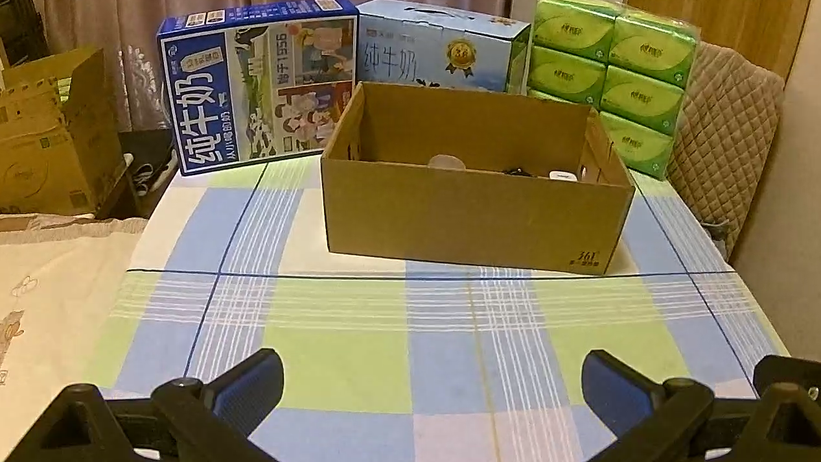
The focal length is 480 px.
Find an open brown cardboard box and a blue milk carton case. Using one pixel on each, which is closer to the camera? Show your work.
Open brown cardboard box: pixel (478, 215), depth: about 50.6 cm
Blue milk carton case: pixel (258, 85), depth: about 61.0 cm
Comparison: 50.6 < 61.0
Closer to the camera: open brown cardboard box
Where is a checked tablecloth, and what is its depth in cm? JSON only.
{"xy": [381, 332], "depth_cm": 47.1}
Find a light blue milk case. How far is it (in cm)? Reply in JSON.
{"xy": [439, 47], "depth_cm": 65.8}
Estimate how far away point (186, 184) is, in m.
0.638
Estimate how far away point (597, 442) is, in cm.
38.1
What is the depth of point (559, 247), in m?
0.531
